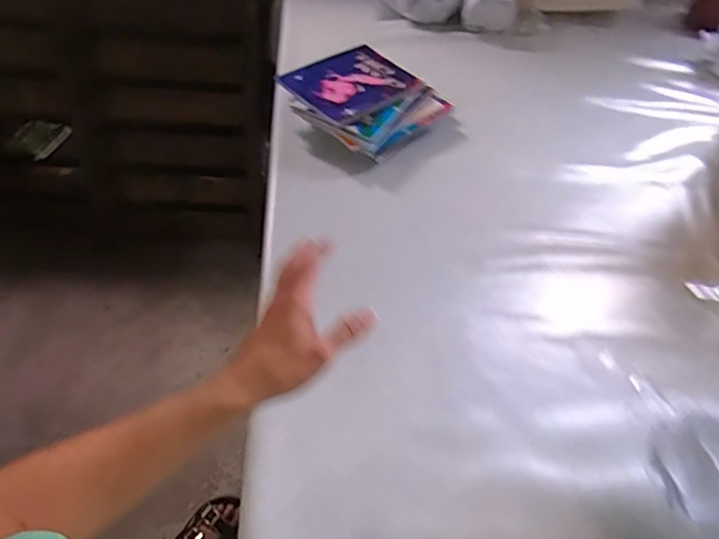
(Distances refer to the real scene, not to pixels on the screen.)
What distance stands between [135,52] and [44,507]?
1.418 meters

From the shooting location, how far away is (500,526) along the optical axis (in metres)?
0.490

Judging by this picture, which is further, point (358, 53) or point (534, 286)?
point (358, 53)

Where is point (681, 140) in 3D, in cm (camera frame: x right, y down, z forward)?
(57.1, -22.8, 93.0)

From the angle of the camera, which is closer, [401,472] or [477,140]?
[401,472]

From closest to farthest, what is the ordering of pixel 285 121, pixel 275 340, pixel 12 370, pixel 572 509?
pixel 275 340 → pixel 572 509 → pixel 285 121 → pixel 12 370

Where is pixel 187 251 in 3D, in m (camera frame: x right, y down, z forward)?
(-0.501, -0.052, 1.525)

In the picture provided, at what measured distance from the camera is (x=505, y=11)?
1046 millimetres

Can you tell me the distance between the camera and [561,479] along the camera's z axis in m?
0.517

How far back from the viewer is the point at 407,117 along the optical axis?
0.817 metres

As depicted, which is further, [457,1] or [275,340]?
[457,1]

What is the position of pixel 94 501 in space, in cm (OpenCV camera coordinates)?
(-15.9, 13.9, 31.4)

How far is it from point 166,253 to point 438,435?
3.895 feet

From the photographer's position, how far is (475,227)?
0.753 meters

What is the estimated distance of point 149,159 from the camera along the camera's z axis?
60.52 inches

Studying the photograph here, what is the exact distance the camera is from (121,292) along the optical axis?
1.491m

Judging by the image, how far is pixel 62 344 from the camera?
1430mm

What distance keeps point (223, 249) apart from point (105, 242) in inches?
13.54

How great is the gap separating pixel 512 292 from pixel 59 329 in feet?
4.214

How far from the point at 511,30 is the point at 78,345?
1346 mm

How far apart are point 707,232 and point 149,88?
139.2cm

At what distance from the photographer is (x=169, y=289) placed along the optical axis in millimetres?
1509

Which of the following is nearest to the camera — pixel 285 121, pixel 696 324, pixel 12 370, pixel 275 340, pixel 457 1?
pixel 275 340
